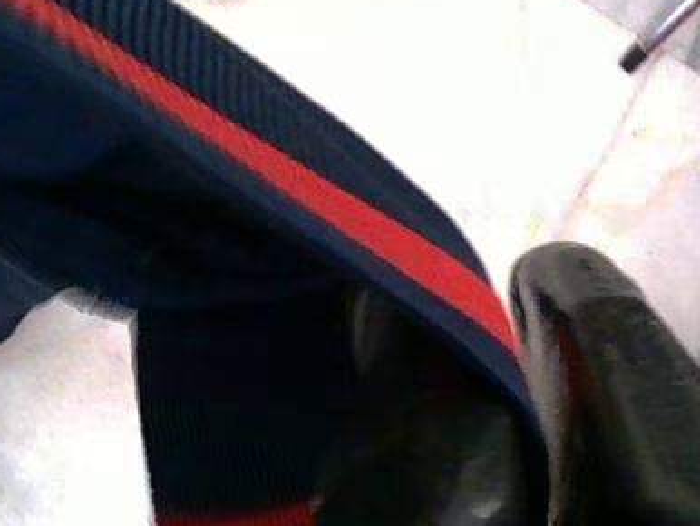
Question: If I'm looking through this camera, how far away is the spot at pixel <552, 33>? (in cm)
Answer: 95.5 centimeters

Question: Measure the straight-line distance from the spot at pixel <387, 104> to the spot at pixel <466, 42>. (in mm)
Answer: 140 millimeters

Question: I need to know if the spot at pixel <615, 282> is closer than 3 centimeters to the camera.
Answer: No

